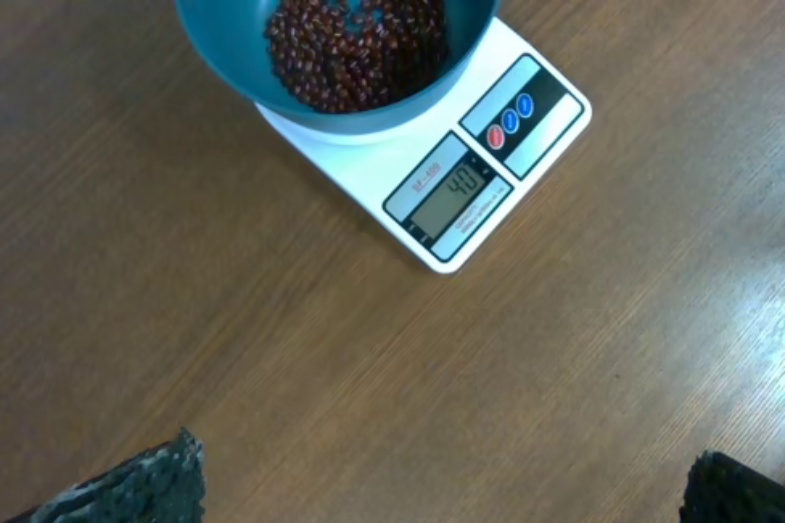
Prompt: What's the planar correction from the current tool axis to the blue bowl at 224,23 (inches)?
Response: left 5.0 inches / up 3.1 inches

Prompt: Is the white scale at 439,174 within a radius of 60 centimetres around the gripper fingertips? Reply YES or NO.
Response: YES

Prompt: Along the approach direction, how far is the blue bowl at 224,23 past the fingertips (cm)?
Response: 25.4 centimetres

